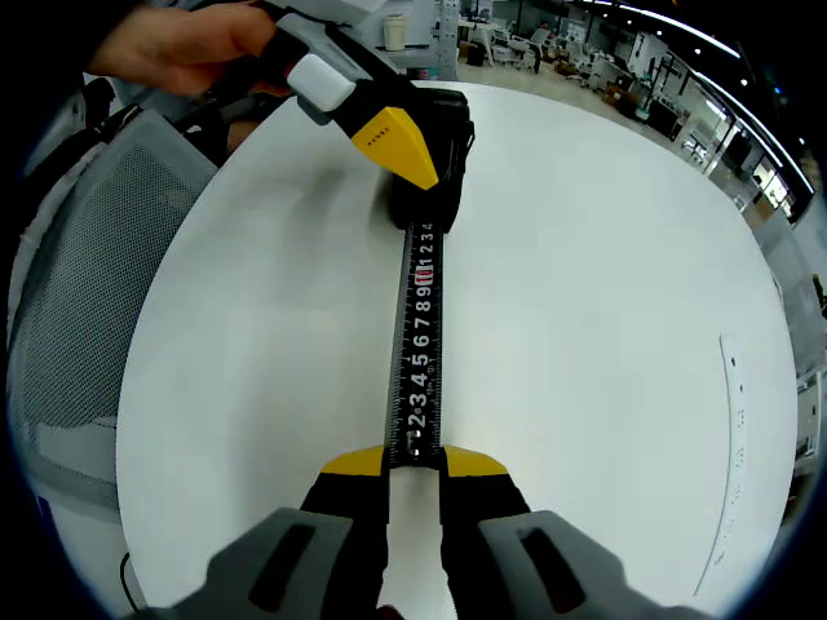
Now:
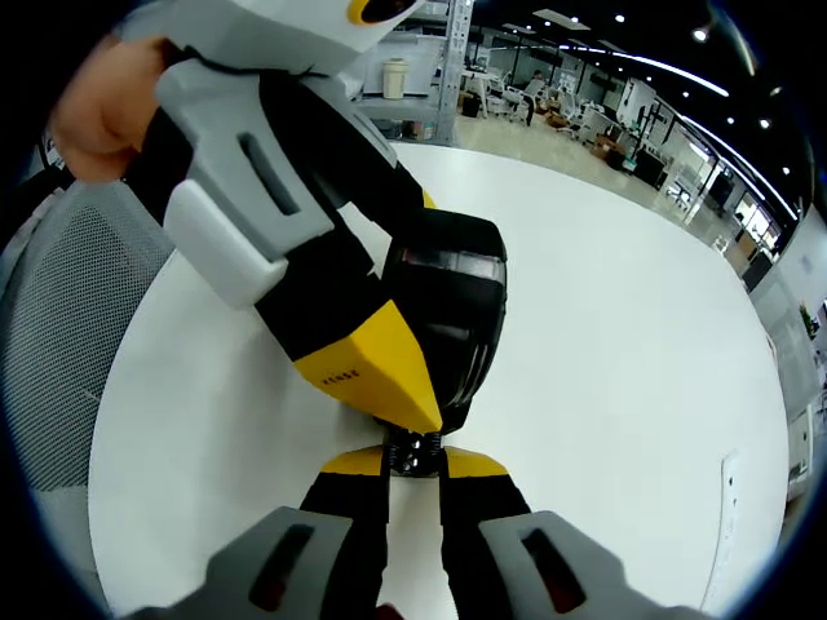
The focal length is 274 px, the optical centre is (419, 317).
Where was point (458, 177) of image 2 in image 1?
hidden
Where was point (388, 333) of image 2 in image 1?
[403, 116]
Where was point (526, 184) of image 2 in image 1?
[516, 104]
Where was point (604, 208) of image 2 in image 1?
[590, 125]
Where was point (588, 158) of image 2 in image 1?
[600, 105]
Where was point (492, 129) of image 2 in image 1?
[499, 76]
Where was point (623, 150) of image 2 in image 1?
[635, 99]
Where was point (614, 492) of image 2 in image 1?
[605, 311]
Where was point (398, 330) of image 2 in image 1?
[405, 119]
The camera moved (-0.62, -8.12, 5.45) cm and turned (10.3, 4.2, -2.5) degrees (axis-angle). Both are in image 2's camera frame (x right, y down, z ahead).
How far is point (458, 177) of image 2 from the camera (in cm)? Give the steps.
Same point in image 1: hidden, so can't triangulate
Depth ≈ 29.6 cm
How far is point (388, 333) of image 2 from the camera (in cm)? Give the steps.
Same point in image 1: (403, 116)
Lens distortion: too large to triangulate
Depth ≈ 6.8 cm
